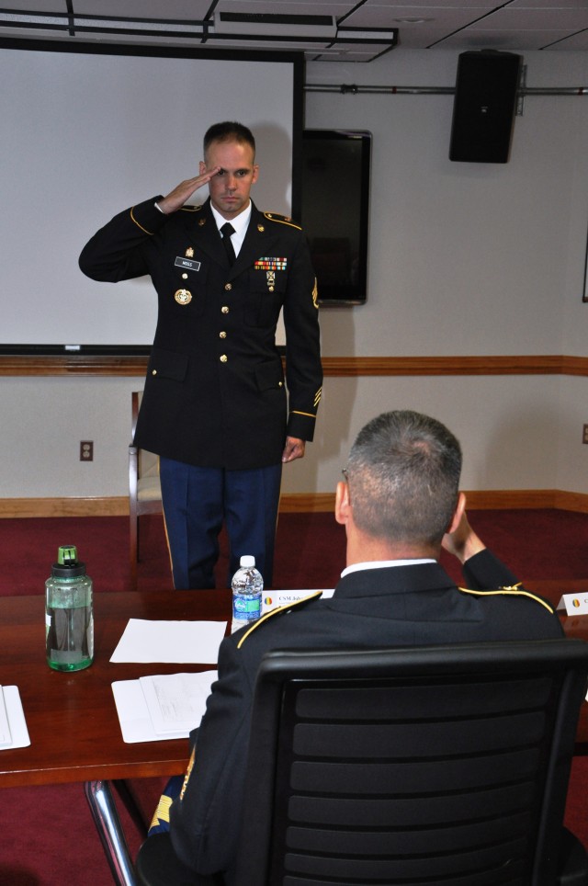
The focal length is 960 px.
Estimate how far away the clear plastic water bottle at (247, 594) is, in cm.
192.5
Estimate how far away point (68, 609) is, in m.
1.743
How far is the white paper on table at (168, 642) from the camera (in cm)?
185.3
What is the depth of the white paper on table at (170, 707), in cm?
156.9
